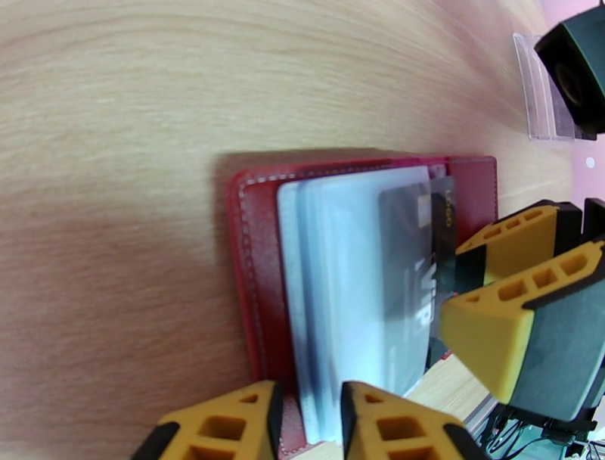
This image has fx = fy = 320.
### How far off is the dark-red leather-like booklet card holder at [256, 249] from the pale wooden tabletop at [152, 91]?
They're about 4.8cm apart.

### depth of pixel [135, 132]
6.4cm, roughly.

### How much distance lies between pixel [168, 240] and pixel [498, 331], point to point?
Around 9.3cm, point to point.

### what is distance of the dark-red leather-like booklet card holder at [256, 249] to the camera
About 8.0cm from the camera.

